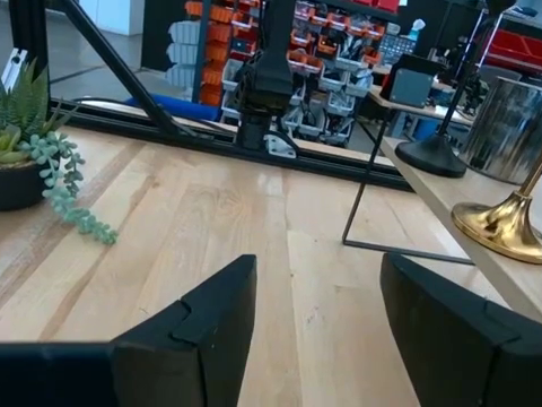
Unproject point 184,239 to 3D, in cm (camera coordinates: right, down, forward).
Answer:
(-9.7, 4.0, 41.7)

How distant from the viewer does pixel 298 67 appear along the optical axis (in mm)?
2234

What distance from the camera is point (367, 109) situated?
7.541ft

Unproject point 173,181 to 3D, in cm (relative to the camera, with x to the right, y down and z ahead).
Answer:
(-14.1, -3.2, 53.5)

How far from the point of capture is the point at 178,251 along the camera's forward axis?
39.4 cm

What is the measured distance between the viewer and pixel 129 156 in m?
0.578

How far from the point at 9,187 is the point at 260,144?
38.8 cm

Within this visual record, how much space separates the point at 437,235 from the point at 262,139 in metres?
0.335

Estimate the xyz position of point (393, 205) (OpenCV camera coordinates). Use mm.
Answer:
(211, 3, 624)

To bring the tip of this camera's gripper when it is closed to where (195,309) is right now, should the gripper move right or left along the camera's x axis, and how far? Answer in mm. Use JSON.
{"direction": "left", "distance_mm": 28}

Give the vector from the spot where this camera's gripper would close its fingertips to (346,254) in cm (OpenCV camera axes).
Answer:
(8.0, 4.4, 34.7)

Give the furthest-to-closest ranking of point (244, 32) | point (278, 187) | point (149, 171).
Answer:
point (244, 32), point (278, 187), point (149, 171)

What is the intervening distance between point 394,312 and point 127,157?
555 millimetres

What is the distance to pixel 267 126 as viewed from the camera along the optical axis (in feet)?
2.140

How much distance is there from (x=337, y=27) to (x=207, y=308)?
2.343 m

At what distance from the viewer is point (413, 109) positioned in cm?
219.3

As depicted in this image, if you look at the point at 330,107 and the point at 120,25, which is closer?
the point at 330,107

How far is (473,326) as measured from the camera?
6.2 cm

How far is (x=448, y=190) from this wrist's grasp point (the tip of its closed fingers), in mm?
233

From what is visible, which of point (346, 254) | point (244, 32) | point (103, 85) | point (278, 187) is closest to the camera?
point (346, 254)

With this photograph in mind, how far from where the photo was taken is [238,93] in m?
0.617

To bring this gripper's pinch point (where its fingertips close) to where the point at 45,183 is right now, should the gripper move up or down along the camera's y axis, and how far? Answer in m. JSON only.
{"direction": "up", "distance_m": 0.041}

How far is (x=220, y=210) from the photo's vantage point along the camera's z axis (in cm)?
49.0

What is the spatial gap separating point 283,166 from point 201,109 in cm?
213.2

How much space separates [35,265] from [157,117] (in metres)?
0.361

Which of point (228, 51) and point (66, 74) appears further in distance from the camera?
point (66, 74)

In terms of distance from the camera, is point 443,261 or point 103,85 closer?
point 443,261
